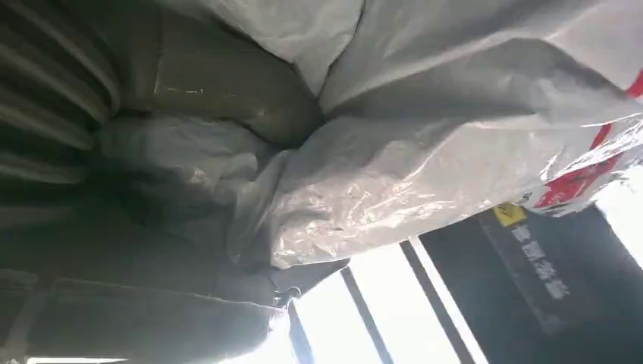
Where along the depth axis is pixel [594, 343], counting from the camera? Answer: 238 mm.
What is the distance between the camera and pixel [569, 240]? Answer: 255 mm.
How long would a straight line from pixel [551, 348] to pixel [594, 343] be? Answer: 29 mm.
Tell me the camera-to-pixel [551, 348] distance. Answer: 243 mm.
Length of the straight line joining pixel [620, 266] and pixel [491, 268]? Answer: 93 mm.
